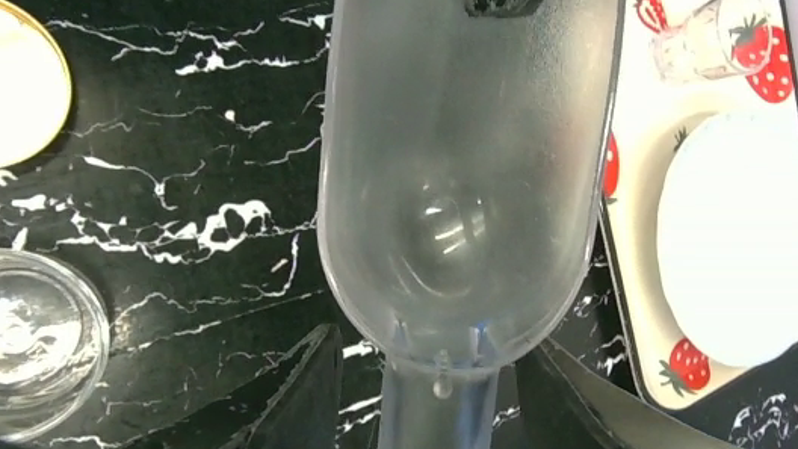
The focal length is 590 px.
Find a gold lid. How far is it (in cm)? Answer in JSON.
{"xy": [8, 73], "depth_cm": 29.1}
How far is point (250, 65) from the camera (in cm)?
34.6
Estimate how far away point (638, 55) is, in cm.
47.6
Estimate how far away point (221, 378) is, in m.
0.341
